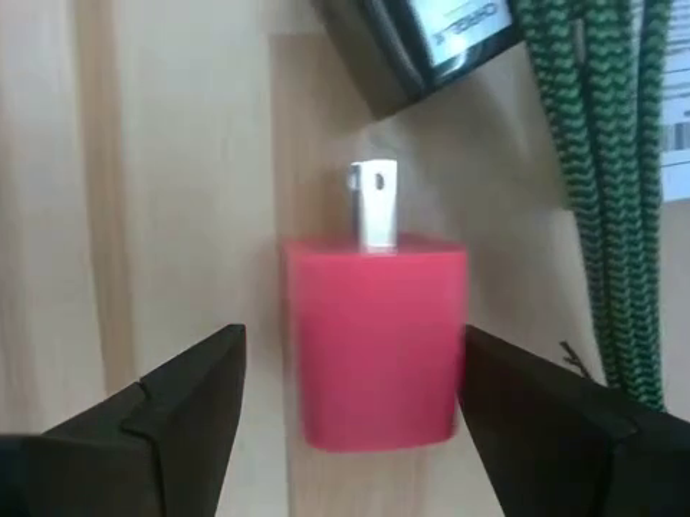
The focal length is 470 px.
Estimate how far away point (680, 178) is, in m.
0.104
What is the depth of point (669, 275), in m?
0.125
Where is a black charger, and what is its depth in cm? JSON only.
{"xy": [421, 42], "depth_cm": 7.9}
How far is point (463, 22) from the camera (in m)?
0.078
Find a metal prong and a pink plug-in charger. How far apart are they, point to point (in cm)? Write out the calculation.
Metal prong: at (373, 206), depth ≈ 9.3 cm
Pink plug-in charger: at (375, 345), depth ≈ 8.7 cm
Gap across the image ≈ 2.6 cm
Depth gap = 9.3 − 8.7 = 0.6 cm
Distance = √(gap across the image² + depth gap²) = √(2.6² + 0.6²) = 2.7 cm
